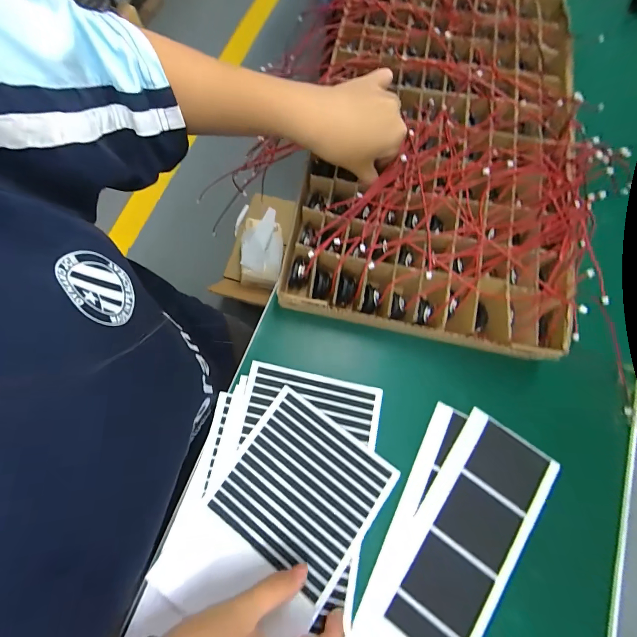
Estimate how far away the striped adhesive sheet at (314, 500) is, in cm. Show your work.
Edges: (241, 445), (363, 538)
Actual size ≈ 13.1 cm
Apparent size = √((363 - 241)² + (538 - 445)²) = 153 px
Focal length ≈ 340 px
Depth = focal length · actual size / apparent size = 340 · 13.1 / 153 = 29.1 cm
